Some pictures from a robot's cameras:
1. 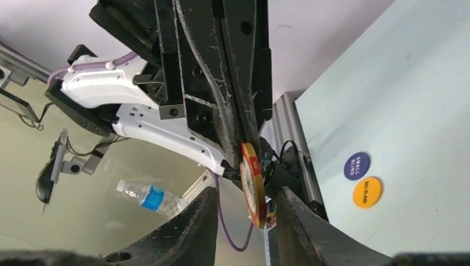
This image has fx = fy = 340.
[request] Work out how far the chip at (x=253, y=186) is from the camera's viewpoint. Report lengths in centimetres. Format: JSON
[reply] {"result_cm": 13.9}
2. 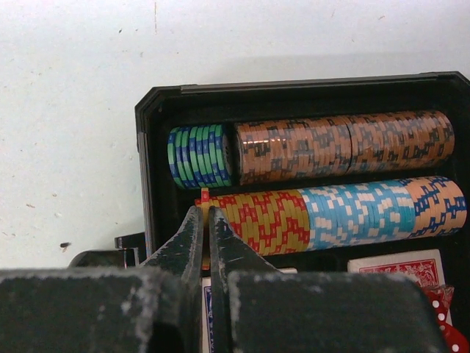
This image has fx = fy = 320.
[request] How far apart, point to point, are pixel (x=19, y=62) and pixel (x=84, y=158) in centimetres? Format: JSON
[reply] {"result_cm": 8.5}
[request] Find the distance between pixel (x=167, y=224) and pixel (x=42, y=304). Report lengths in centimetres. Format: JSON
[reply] {"result_cm": 15.0}
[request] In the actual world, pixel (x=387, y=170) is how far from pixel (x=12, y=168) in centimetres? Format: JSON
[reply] {"result_cm": 25.4}
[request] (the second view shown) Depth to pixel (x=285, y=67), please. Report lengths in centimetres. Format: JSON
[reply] {"result_cm": 24.8}
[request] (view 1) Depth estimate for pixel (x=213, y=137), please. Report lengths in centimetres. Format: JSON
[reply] {"result_cm": 19.5}
